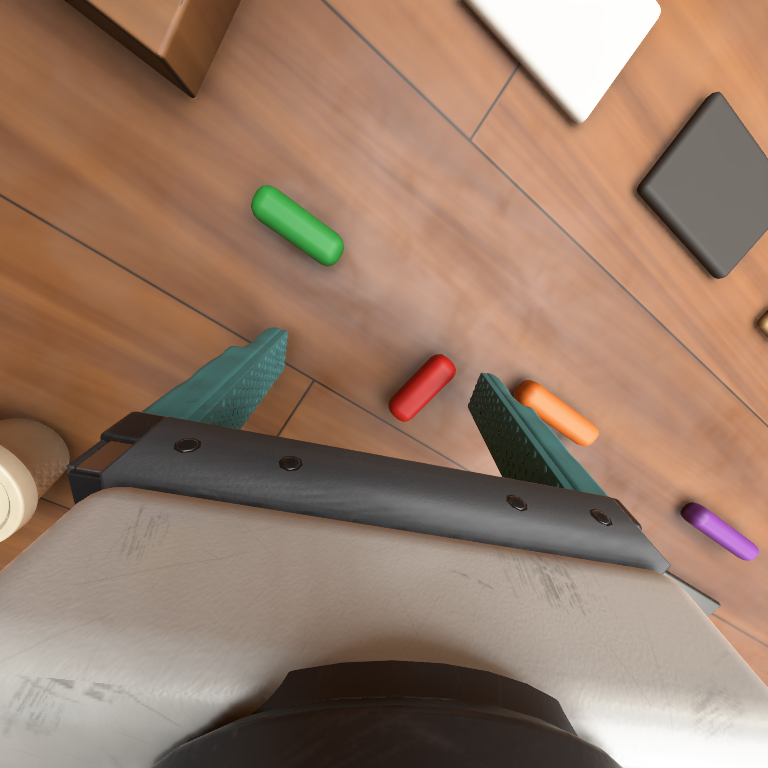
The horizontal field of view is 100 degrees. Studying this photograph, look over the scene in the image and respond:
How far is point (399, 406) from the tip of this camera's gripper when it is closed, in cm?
2.6

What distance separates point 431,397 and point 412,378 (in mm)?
17

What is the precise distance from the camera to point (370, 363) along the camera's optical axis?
0.671ft

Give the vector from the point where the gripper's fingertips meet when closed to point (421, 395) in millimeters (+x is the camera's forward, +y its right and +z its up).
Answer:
(10, 24, -15)

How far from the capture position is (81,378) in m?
0.187

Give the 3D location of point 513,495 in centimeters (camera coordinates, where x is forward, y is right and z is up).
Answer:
(7.4, 3.0, -2.6)

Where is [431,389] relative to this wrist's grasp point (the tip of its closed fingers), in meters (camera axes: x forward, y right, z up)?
(0.010, 0.030, -0.011)

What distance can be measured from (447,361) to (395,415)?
46mm

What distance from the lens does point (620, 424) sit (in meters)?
0.242

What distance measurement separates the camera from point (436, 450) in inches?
9.05

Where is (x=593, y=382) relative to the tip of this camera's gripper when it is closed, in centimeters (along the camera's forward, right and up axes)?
(4.3, 14.9, -0.7)

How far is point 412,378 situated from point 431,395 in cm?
1.6

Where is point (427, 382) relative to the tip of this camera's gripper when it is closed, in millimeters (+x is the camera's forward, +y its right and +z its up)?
(9, 27, -7)

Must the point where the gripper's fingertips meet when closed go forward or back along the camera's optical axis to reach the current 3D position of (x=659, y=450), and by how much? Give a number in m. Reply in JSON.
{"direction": "forward", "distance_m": 0.069}

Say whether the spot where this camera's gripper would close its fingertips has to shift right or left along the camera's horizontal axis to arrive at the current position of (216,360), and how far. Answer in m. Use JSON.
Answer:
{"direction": "left", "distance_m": 0.063}

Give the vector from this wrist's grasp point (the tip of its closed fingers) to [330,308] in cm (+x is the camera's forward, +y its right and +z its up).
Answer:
(0.6, -3.1, 3.7)

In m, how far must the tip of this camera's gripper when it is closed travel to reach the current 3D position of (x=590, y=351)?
0.147

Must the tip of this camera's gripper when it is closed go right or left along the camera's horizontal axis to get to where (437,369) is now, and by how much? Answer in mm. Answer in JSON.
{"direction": "right", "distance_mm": 33}

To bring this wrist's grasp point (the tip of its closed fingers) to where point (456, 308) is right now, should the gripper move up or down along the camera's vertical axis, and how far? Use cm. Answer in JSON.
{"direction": "up", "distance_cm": 3.9}

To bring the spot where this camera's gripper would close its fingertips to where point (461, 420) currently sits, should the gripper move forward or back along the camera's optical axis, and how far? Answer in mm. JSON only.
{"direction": "forward", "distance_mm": 39}
